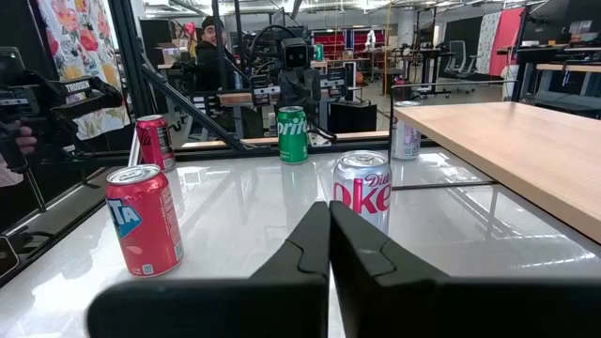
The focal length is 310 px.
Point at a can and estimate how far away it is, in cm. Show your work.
Location: (362, 192)
Opposite edges: (332, 192), (391, 192)
Span in pixels = 391 - 332 = 59 px
True span ≈ 6.5 cm
Distance from the camera = focal length × true span / span in pixels = 310 × 6.5 / 59 = 34.2 cm
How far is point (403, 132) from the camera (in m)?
0.66
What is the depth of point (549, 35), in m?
3.42
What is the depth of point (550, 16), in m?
3.38
